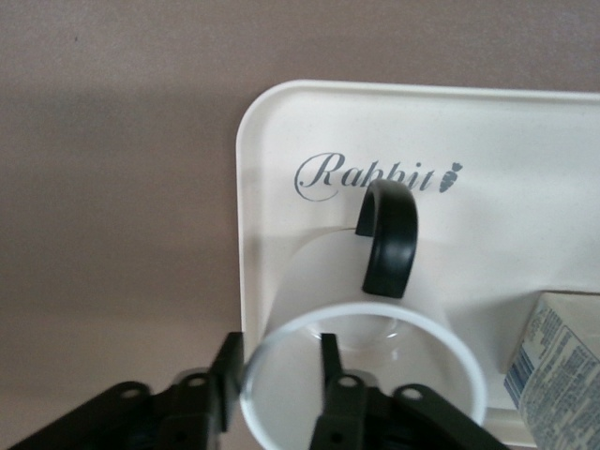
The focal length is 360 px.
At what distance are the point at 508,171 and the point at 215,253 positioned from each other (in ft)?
0.558

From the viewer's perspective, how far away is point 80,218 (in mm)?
222

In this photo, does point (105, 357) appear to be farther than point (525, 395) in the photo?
Yes

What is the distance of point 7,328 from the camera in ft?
0.857

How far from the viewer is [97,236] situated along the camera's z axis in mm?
226

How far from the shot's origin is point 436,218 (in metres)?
0.199

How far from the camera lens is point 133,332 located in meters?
0.252

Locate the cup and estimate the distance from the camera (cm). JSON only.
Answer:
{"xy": [361, 323], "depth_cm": 22.2}

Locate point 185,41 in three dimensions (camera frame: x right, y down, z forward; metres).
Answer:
(-0.059, -0.093, 0.180)

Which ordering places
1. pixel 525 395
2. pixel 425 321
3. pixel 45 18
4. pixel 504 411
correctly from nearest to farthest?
pixel 425 321 → pixel 45 18 → pixel 525 395 → pixel 504 411

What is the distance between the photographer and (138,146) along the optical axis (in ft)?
0.663

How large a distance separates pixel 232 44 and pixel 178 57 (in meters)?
0.029

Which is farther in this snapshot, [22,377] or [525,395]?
[22,377]

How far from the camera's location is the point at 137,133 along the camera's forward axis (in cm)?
19.9

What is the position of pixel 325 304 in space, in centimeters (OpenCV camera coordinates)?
(0.8, 2.7, 13.2)

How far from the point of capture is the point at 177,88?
0.619 feet

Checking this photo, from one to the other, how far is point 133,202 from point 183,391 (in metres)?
0.138

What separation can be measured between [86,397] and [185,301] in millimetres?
131
